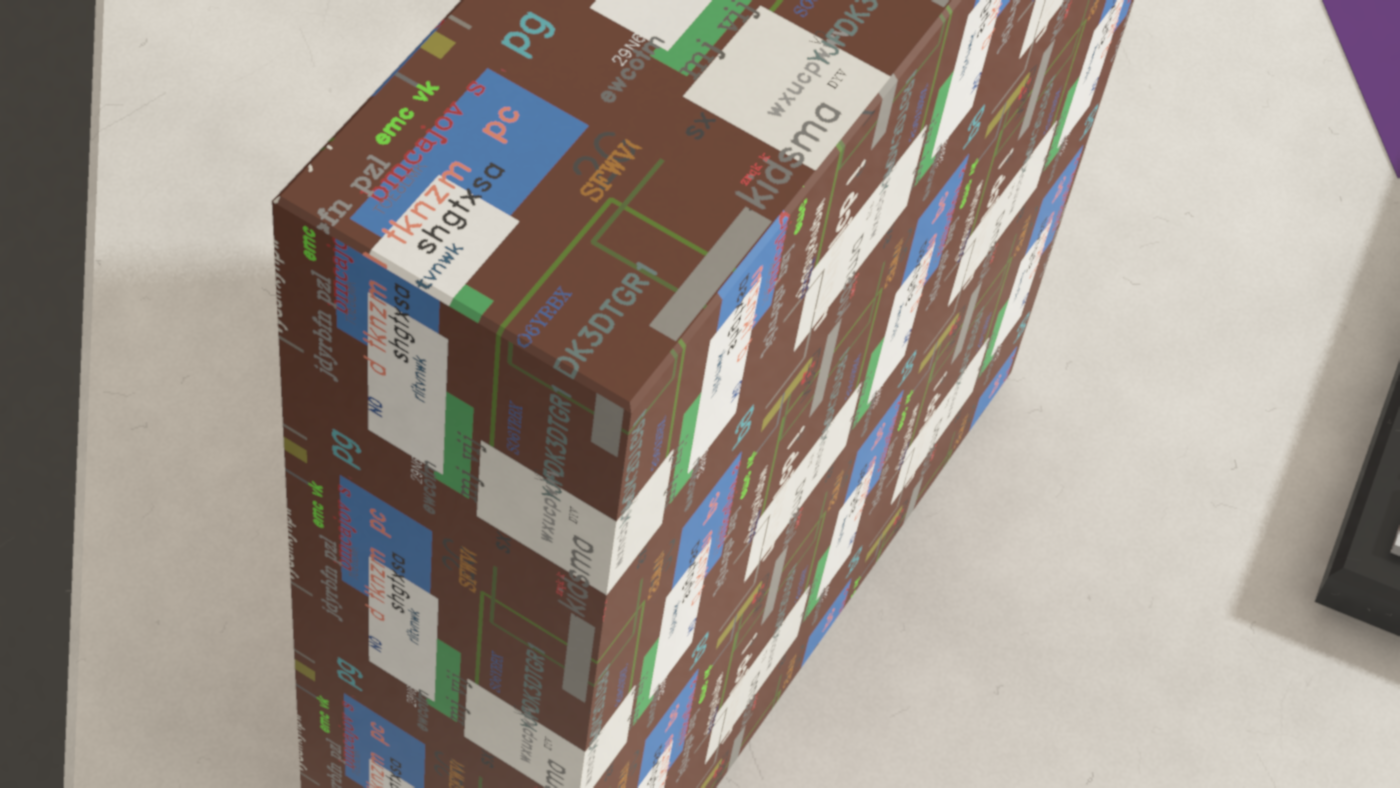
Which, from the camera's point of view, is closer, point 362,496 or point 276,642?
point 362,496

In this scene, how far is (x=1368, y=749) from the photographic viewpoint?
0.558 m

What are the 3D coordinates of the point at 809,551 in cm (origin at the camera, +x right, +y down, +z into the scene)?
(1.9, 2.7, 49.8)

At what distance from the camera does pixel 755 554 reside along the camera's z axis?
45.8cm

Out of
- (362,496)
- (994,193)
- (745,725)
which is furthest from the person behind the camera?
(745,725)

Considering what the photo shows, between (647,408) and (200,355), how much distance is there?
0.249 m

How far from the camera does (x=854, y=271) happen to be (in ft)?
1.359

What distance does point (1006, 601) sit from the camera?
1.865ft

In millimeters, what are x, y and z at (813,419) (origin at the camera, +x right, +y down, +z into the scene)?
(17, 4, 443)

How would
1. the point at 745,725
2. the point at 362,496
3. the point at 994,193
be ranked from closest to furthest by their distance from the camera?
1. the point at 362,496
2. the point at 994,193
3. the point at 745,725

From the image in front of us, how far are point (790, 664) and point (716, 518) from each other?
12.9 cm

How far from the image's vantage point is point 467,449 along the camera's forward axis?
1.232 ft

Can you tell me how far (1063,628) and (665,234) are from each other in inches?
9.03

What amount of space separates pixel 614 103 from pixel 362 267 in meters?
0.040

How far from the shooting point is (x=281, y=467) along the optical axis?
570mm

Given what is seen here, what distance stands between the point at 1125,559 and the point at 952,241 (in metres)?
0.130

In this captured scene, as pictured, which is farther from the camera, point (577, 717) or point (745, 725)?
point (745, 725)

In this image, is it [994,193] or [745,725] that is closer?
[994,193]

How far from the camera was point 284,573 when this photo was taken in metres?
0.557

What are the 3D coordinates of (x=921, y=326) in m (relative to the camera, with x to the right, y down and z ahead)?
(0.037, -0.011, 0.482)

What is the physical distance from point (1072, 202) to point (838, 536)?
138 mm

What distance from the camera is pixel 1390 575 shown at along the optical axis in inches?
22.16

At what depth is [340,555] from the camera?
42.0cm
